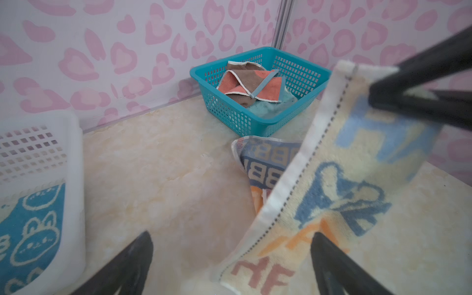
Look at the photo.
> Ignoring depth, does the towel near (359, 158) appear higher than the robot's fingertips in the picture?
yes
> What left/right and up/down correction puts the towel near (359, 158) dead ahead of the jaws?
9.0 cm right; 3.0 cm up
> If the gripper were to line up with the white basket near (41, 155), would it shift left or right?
left
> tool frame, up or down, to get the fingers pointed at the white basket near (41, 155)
down
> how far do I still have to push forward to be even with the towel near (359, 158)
roughly 3.6 cm
